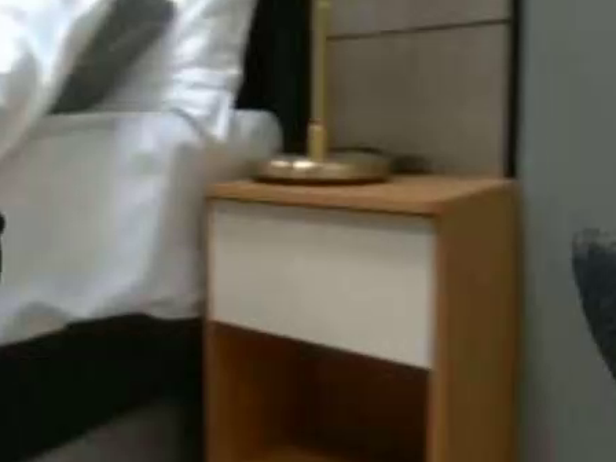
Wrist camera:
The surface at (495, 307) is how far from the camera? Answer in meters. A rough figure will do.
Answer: About 0.96 m from the camera.
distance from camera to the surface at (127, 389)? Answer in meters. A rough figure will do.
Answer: Around 0.97 m.
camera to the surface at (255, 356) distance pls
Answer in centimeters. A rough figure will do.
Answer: The camera is 110 cm from the surface at (255, 356).
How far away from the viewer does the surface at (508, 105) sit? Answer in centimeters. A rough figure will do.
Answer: Looks like 103 cm.
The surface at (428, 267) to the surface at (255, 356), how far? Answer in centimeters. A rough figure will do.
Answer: ~40 cm
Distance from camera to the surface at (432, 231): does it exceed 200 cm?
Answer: No
